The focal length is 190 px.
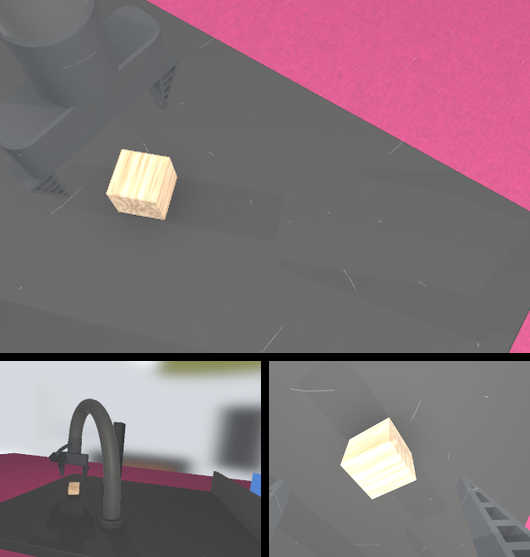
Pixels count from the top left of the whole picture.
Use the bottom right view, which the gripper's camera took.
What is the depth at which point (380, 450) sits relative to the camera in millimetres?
136

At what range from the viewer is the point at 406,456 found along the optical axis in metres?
0.161

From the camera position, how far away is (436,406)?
6.49 inches

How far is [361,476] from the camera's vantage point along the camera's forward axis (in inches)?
5.88

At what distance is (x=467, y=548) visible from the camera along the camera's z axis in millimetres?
299

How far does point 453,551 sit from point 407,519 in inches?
4.48

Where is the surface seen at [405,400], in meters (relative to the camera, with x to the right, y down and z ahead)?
(0.005, -0.051, 0.160)

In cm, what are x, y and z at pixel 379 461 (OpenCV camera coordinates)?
(-1.5, 0.2, 14.2)

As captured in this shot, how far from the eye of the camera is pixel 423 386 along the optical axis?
154 mm

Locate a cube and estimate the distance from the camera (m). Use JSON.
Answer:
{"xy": [379, 459], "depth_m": 0.141}

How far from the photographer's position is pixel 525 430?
0.600 ft

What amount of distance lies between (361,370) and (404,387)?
37 mm

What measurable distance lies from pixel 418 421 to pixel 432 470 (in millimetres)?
60

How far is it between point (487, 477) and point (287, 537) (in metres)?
0.280

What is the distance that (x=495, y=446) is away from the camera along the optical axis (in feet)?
0.630
